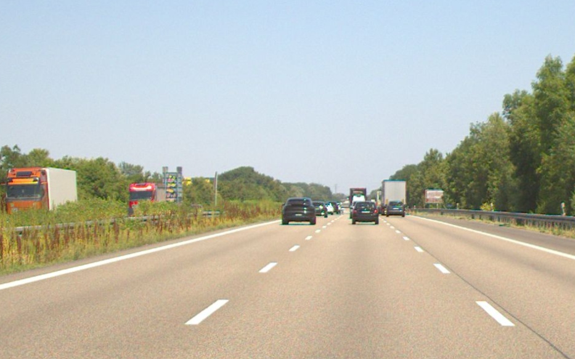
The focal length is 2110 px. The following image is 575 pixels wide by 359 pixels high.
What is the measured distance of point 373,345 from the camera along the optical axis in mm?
21998

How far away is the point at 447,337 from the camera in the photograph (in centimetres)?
2320

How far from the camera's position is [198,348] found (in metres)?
21.2

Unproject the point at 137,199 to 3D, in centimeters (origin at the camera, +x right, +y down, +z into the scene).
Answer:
(-536, 71, 7593)

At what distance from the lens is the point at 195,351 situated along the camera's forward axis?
20.9 meters

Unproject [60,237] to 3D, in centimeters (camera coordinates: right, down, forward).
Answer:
(-530, 135, 4958)

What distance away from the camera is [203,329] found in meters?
24.7

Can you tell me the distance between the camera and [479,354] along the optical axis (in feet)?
67.6

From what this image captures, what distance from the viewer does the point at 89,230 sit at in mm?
54582

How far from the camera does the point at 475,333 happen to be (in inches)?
941

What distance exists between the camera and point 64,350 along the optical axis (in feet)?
68.6
